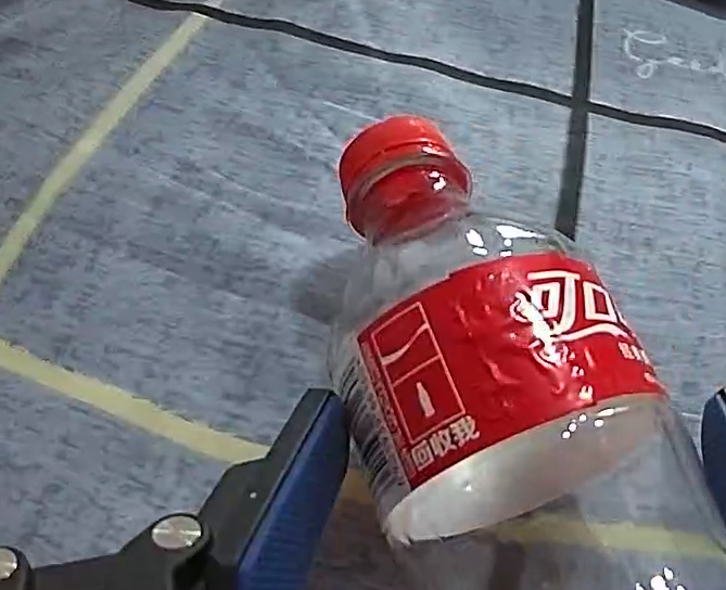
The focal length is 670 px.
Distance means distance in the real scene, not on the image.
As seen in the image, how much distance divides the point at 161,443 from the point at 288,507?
68 millimetres

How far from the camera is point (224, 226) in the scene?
0.618ft

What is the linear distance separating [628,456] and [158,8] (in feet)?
0.795

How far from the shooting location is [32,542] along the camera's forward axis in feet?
0.431

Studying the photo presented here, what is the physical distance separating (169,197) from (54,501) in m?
0.094

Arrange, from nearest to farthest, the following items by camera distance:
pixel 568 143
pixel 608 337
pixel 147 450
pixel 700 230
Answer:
pixel 608 337, pixel 147 450, pixel 700 230, pixel 568 143

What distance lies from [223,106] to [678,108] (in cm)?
17.2

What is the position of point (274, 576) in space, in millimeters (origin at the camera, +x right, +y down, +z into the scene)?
(-13, 38, 85)

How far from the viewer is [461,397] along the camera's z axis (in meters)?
0.103

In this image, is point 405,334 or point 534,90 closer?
point 405,334

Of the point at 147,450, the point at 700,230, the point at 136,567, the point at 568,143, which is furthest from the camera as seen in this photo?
the point at 568,143

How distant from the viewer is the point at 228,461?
0.488ft

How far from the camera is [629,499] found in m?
0.089

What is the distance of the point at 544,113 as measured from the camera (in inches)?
8.97

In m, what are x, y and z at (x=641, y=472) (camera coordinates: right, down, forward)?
(0.040, 0.027, 0.091)

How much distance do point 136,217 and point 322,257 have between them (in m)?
0.057

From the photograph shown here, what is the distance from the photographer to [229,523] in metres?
0.087

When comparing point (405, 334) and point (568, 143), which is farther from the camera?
point (568, 143)

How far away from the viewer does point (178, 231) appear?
0.186 m

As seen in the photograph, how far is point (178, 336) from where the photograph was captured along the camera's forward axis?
167 mm

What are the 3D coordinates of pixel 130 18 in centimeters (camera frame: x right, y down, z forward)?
(-9.8, -10.5, 24.1)

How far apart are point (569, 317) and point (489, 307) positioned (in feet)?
0.044

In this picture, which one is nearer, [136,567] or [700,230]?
[136,567]
